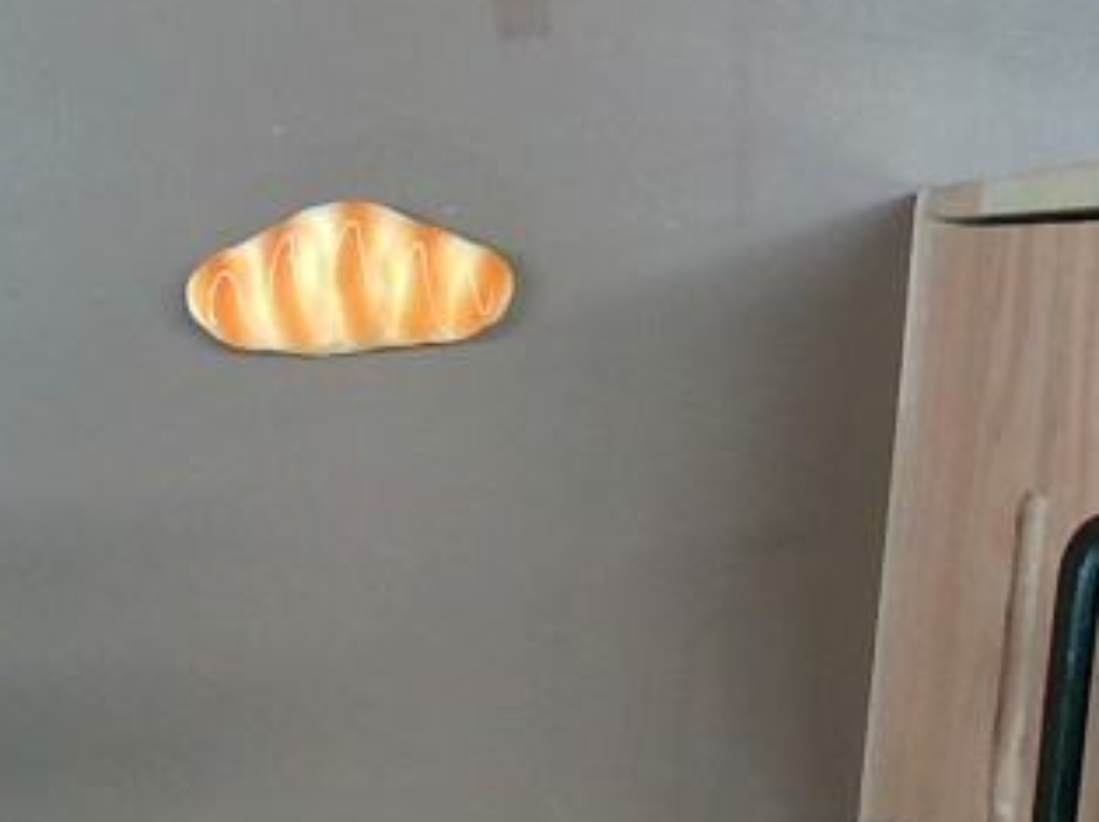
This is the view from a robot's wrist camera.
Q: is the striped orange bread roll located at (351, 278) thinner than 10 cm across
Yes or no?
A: yes
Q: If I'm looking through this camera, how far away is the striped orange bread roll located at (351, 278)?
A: It's roughly 22.0 in from the lens.
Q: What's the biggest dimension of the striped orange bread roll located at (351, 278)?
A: Best guess, 5.2 in.
